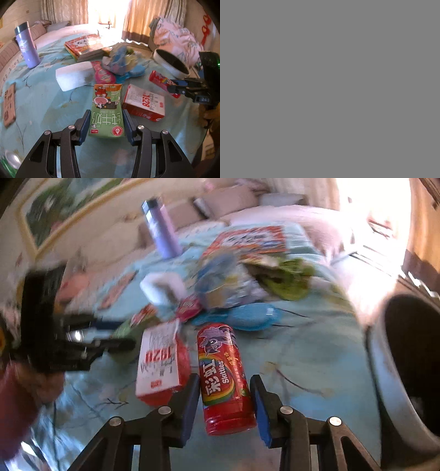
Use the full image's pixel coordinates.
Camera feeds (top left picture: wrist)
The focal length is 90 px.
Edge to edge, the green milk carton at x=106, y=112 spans 4.2 cm.
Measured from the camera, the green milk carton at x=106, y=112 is 11.1 cm away.
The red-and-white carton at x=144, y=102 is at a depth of 13.1 cm.
